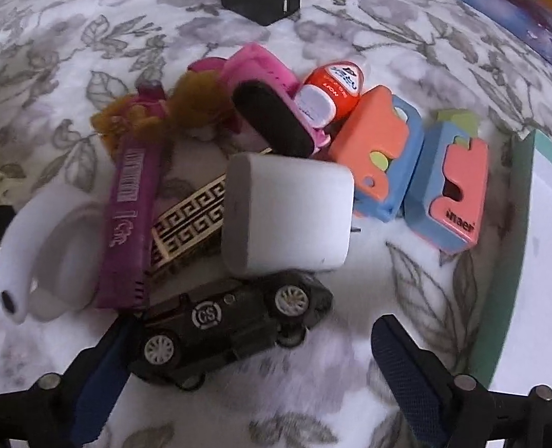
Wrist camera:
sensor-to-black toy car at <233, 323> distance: 94 mm
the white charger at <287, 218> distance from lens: 105 mm
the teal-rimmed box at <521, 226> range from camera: 124 mm
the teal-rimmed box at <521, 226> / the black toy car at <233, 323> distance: 143 mm
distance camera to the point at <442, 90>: 189 mm
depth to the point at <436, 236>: 137 mm
